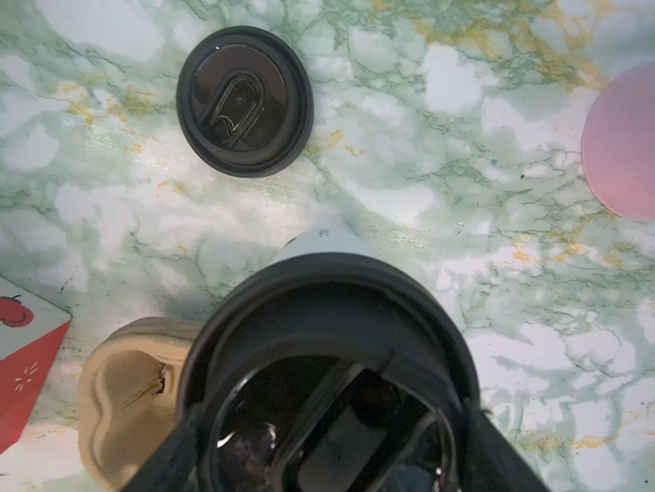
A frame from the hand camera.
Question: What's the camera depth reading for the black lid located at <288, 311>? Answer in centimeters. Leave out the unit.
Answer: 8.4

Question: What depth would a depth sensor at the camera report for the point at <386, 414>? Answer in centimeters. Leave out the unit.
Answer: 8.5

Question: Please identify which of the point at <609, 209> and the point at <641, 196> is nearest the camera.
Answer: point at <641, 196>

Question: Distance between the black lid located at <288, 311> and the point at <651, 9> please
Answer in centimeters. Leave out the unit.
Answer: 33.6

